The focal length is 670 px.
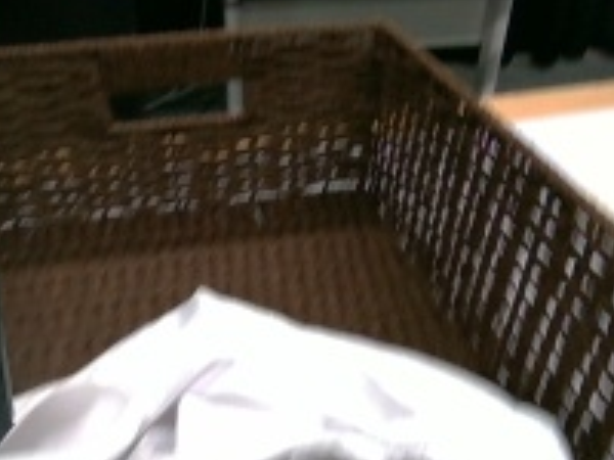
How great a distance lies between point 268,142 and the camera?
41.4 cm

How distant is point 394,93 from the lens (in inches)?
15.40

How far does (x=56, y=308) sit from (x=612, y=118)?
1.538 ft

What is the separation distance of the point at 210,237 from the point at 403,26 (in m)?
1.498

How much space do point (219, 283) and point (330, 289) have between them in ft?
0.198

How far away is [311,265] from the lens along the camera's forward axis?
0.380 meters

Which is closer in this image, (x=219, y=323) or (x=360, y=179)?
(x=219, y=323)

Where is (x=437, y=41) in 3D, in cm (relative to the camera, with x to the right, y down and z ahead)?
(33.8, -49.2, 179.2)

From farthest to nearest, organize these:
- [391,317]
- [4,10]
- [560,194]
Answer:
[4,10], [391,317], [560,194]

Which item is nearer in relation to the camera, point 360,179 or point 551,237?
point 551,237

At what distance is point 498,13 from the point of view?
177.8cm

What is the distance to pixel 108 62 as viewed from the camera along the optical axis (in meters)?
0.367

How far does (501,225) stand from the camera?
294mm

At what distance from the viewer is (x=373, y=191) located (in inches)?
17.04

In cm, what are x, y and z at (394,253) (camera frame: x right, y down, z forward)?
(5.0, 1.4, 39.3)

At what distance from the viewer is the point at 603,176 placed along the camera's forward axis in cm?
48.8

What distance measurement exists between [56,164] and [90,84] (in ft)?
0.167

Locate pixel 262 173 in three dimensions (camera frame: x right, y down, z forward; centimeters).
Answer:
(-2.8, -3.5, 42.2)

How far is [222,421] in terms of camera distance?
0.731 feet

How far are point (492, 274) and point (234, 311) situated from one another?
0.384 ft

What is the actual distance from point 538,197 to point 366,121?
0.177 meters

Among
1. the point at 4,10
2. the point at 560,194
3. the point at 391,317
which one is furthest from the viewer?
the point at 4,10
